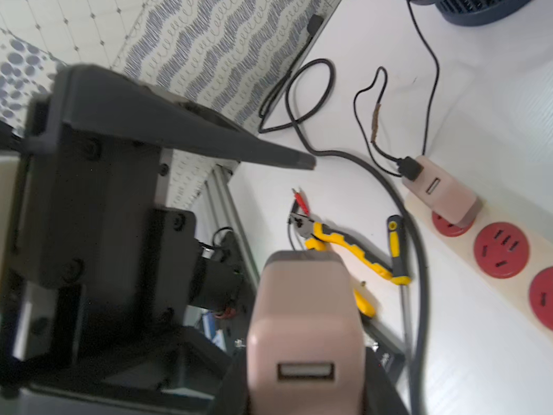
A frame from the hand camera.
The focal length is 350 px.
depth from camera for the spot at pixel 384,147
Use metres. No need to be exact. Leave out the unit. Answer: 0.40
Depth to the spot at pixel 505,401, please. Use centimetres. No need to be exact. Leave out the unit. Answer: 24
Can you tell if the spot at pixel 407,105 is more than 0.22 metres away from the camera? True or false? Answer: true
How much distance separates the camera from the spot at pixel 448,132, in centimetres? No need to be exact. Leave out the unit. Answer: 33
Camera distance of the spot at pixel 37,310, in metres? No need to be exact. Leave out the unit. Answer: 0.13
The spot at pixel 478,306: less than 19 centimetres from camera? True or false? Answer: false
